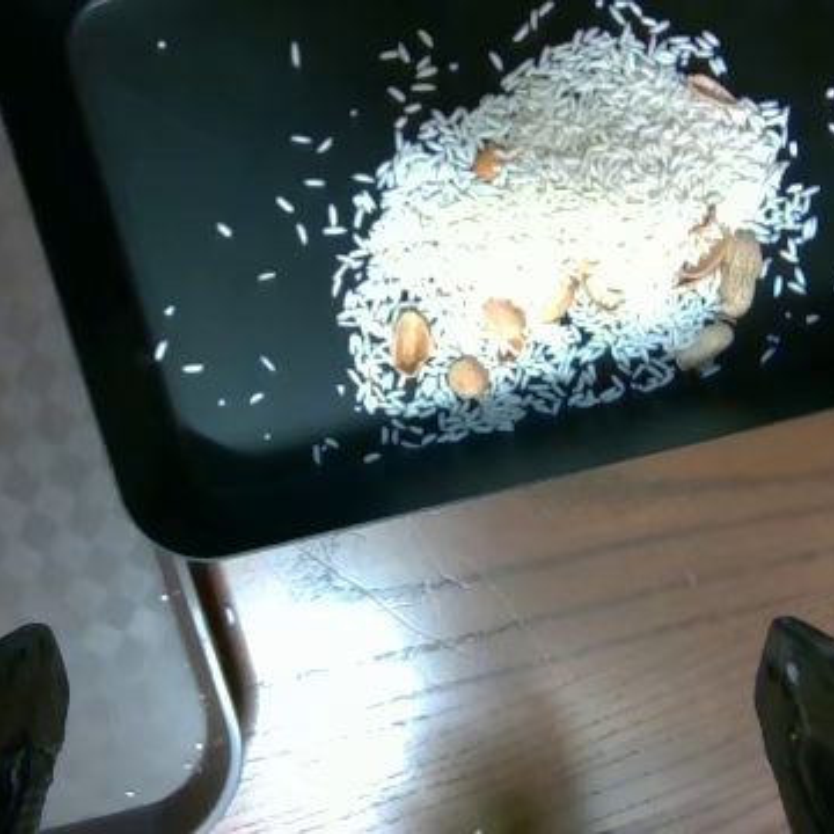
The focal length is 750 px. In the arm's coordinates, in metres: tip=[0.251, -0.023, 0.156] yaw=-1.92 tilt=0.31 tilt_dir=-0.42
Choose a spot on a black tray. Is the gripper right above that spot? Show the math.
Black tray: pixel (158, 100)
Where the gripper would land: (387, 459)
Error right in the image ≈ -0.074 m
Error up in the image ≈ 0.117 m
Image right, in the arm's axes = (cos(yaw), sin(yaw)) = (cos(-1.92), sin(-1.92)) = (-0.342, -0.940)
Image up, in the arm's axes = (-sin(yaw), cos(yaw)) = (0.940, -0.342)
Move = error right × image right + error up × image up = -0.074 × (-0.342, -0.940) + 0.117 × (0.940, -0.342) = (0.135, 0.030) m
New position = tip + move = (0.251, -0.023) + (0.135, 0.030) = (0.386, 0.007) m
Distance to move = √(0.135² + 0.030²) = 0.138 m
Lined up (within 0.02 m)? 0.138 ≥ 0.02, so no
